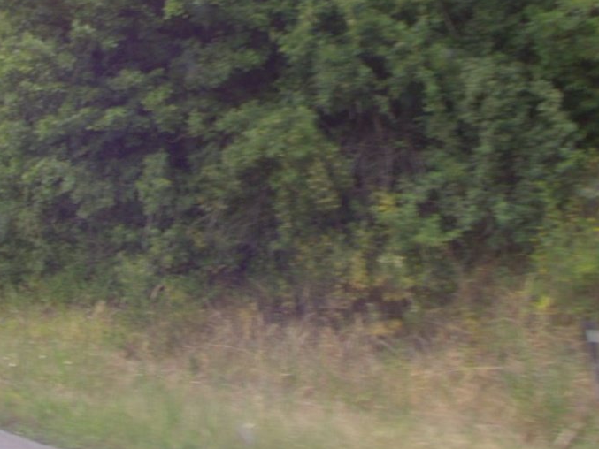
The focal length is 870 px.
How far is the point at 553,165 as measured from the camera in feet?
31.2

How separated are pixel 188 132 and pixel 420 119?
3237 mm

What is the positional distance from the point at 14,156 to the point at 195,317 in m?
4.40

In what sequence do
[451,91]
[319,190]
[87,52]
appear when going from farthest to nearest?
[87,52] → [451,91] → [319,190]

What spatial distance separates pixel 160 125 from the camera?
11.0 meters

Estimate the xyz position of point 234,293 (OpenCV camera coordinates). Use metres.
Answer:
(-0.77, 0.78, 10.20)

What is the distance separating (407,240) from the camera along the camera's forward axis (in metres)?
8.83

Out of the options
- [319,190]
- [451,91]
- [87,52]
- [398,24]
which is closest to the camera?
[319,190]

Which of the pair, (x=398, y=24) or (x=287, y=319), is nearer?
(x=287, y=319)

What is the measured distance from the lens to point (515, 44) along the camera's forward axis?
10.1 m

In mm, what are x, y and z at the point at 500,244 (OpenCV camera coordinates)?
(1906, 175, 9117)

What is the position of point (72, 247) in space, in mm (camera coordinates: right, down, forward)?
(-3207, 317, 12028)

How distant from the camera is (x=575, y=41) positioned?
10085mm

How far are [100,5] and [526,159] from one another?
498 centimetres

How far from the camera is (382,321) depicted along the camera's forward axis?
8860 mm

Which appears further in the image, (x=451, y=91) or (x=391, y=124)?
(x=391, y=124)

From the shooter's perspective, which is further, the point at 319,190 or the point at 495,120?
the point at 495,120

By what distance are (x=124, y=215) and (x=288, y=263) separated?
8.85ft

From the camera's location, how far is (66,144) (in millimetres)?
11929

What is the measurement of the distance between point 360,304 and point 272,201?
1.64 meters

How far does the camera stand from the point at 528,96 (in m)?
10.3

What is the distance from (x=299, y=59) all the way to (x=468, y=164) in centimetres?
210

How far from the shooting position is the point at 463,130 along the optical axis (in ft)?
32.2
